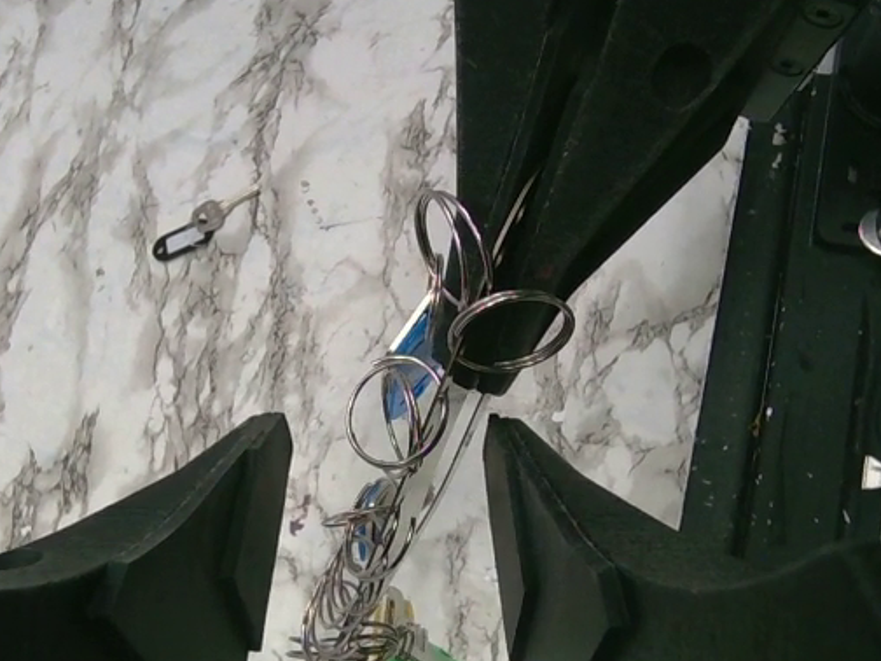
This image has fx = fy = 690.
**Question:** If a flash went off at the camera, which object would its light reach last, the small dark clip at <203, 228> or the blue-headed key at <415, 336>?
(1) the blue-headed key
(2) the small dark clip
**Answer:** (2) the small dark clip

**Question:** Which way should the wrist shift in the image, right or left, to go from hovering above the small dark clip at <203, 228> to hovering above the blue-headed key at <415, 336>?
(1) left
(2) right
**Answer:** (2) right

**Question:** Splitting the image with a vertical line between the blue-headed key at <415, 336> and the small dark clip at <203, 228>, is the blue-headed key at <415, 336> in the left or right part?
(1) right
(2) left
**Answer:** (1) right

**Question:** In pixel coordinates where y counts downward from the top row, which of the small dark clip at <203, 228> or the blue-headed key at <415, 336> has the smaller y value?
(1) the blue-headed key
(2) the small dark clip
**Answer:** (2) the small dark clip

